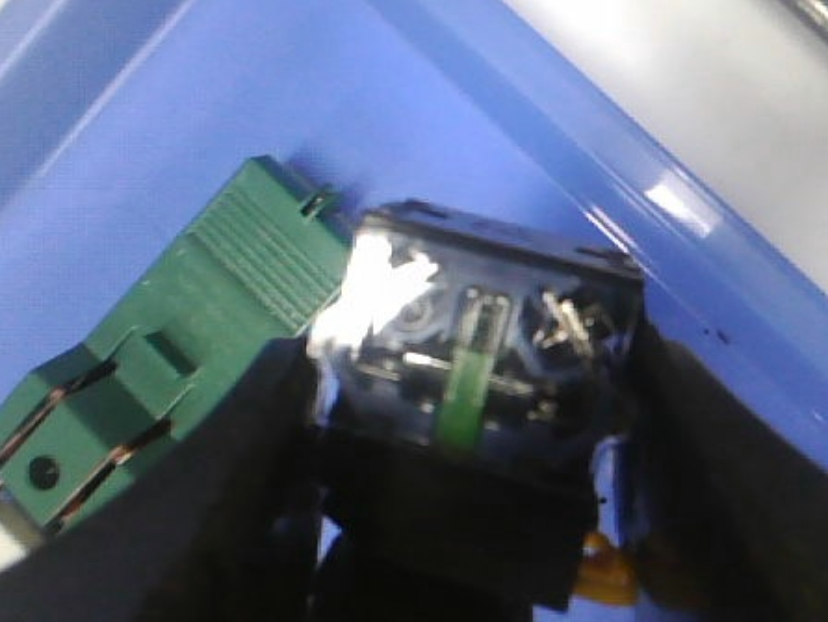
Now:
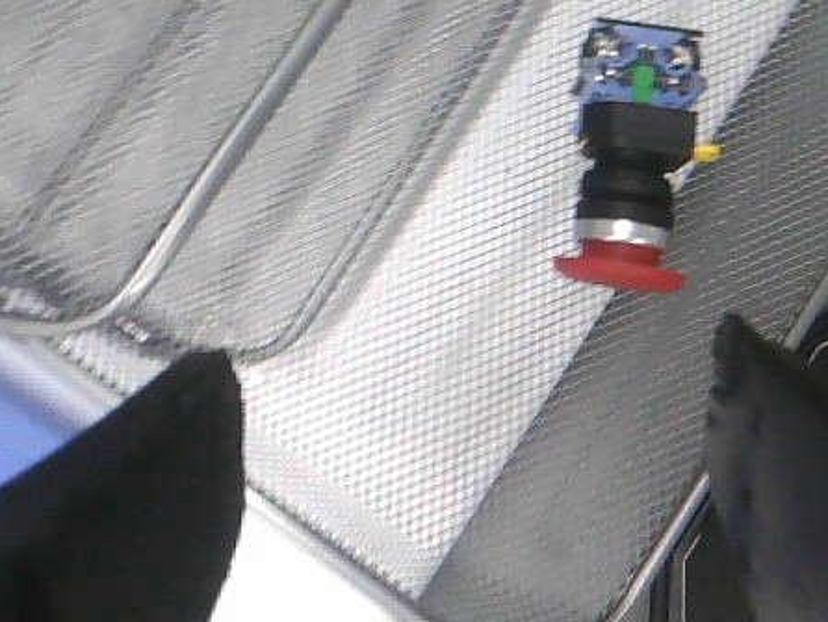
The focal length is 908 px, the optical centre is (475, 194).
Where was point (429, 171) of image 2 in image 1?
out of view
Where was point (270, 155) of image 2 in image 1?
out of view
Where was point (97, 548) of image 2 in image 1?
on the gripper
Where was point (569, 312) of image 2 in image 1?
out of view
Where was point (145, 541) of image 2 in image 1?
on the gripper
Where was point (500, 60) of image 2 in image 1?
out of view
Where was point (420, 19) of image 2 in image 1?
out of view
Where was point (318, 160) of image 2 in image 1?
out of view
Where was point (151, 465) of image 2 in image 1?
on the gripper
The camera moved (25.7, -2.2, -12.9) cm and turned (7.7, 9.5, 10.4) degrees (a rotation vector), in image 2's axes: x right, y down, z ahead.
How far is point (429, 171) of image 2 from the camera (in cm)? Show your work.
Match in image 1: out of view, so can't triangulate
Depth ≈ 38.0 cm
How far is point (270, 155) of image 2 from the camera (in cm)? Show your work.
Match in image 1: out of view, so can't triangulate
Depth ≈ 37.3 cm
